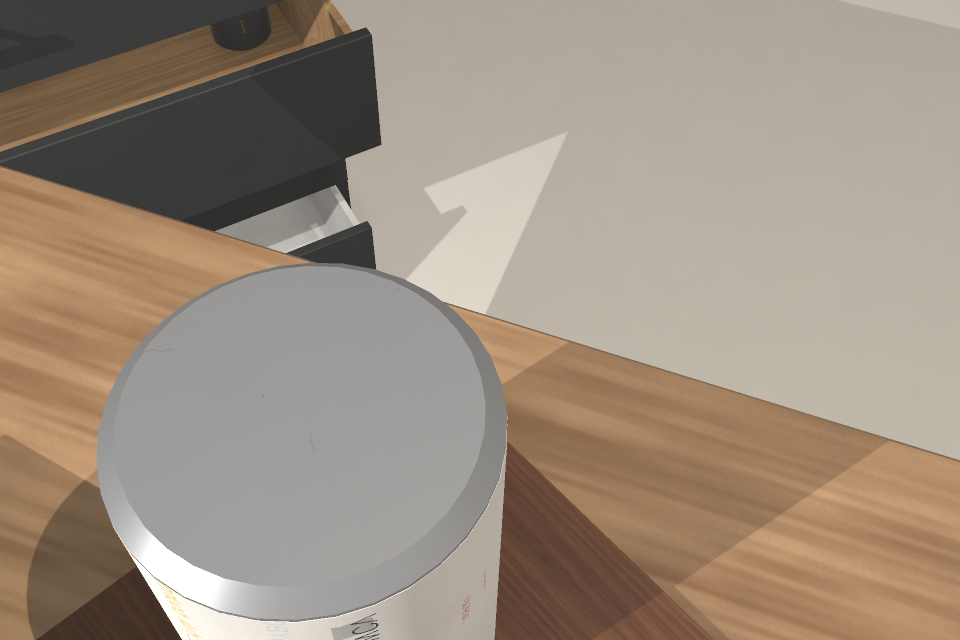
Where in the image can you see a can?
(311, 461)

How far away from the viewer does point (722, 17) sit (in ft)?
5.62

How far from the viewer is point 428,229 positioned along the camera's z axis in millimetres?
1458

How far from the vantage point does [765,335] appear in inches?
53.74

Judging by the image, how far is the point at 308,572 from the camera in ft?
0.59

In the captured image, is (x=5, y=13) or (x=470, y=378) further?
(x=5, y=13)

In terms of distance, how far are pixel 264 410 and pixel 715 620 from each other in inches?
5.97

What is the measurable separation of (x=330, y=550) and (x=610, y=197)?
1344mm

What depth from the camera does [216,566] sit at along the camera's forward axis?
180 mm

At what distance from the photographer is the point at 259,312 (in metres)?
0.21

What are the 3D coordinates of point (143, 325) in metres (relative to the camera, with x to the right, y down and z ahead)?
(-0.105, 0.002, 0.344)

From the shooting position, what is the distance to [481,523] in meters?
0.19

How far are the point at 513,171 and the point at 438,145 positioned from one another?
115mm

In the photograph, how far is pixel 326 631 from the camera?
0.606 ft

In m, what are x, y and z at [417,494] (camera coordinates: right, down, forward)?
(-0.011, 0.030, 0.188)

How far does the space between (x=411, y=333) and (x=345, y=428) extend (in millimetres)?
23

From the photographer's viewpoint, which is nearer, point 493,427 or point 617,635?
point 493,427

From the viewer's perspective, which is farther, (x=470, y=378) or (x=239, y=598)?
(x=470, y=378)
